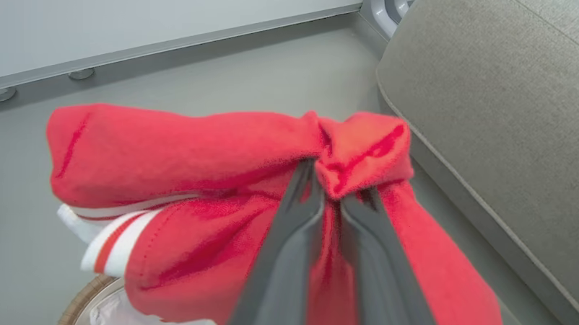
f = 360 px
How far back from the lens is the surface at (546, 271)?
Close to 40.9 cm.
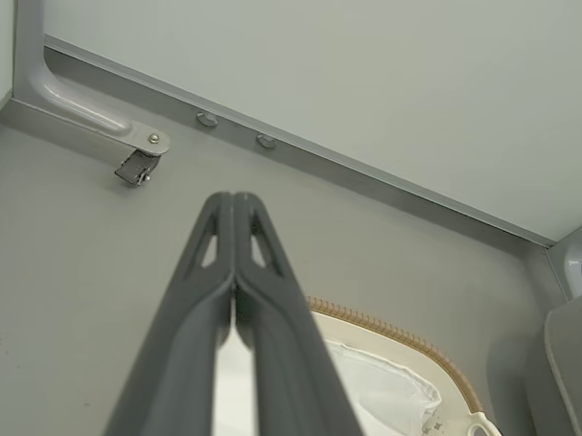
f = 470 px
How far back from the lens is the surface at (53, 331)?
Close to 47.3 cm.
